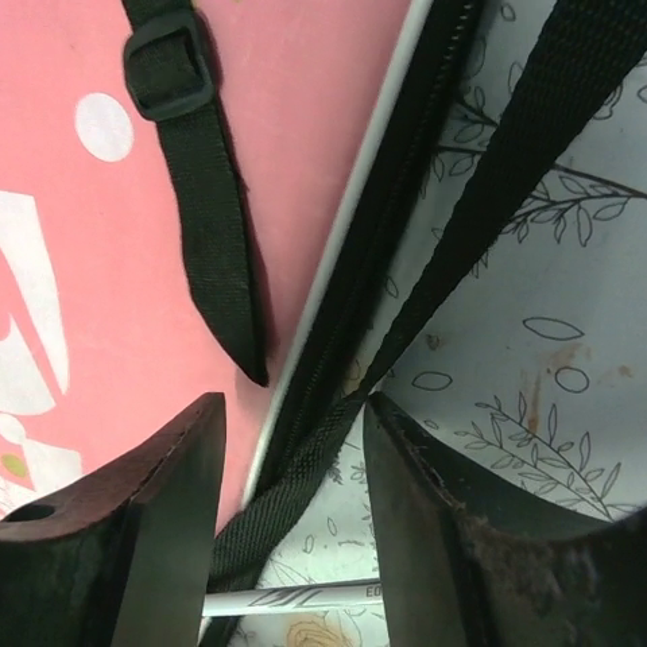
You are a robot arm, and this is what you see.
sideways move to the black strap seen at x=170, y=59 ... 2.5cm left
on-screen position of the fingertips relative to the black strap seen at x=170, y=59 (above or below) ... below
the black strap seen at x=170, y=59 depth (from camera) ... 11.9cm
